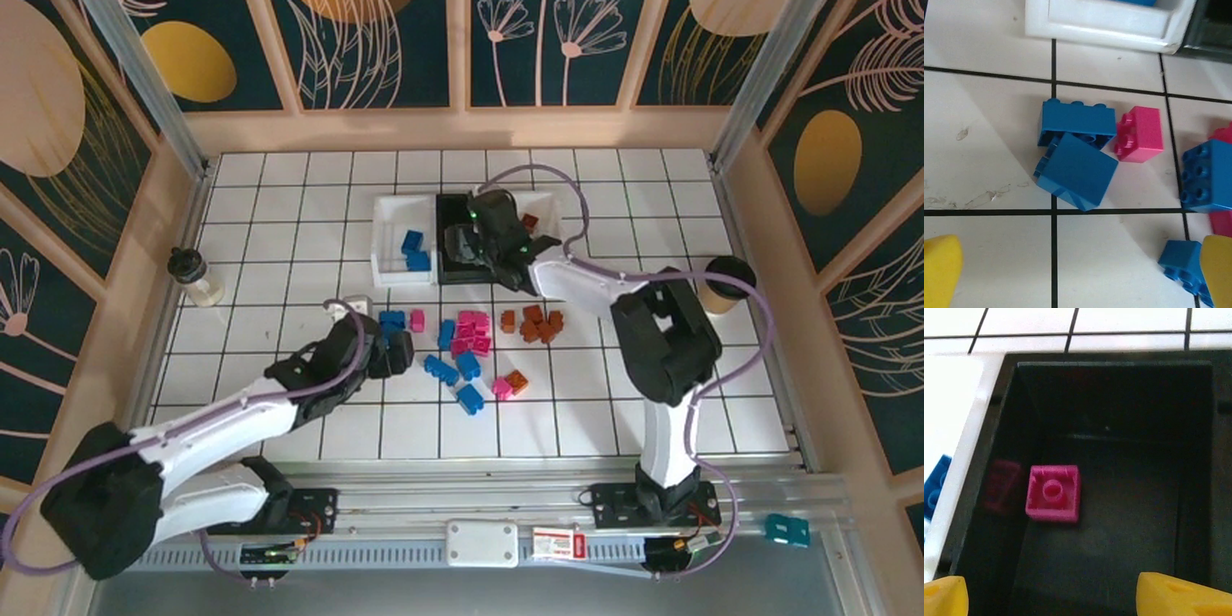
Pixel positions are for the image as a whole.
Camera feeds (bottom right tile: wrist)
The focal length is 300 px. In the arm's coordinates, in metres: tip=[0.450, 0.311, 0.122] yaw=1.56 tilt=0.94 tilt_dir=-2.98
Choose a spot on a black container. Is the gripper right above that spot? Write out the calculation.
Black container: pixel (1203, 485)
Spot straight below the gripper: (1089, 608)
Error right in the image: about 0.062 m
Error up in the image: about 0.044 m
Image right, in the arm's axes = (cos(yaw), sin(yaw)) = (cos(1.56), sin(1.56)) = (0.011, 1.000)
Image up, in the arm's axes = (-sin(yaw), cos(yaw)) = (-1.000, 0.011)
Move = error right * image right + error up * image up = 0.062 * (0.011, 1.000) + 0.044 * (-1.000, 0.011) = (-0.043, 0.062) m
Target = tip + move = (0.450, 0.311) + (-0.043, 0.062) = (0.407, 0.373) m
Distance to move = sqrt((-0.043)^2 + 0.062^2) = 0.075 m
Lined up (within 0.02 m)? 0.075 >= 0.02, so no
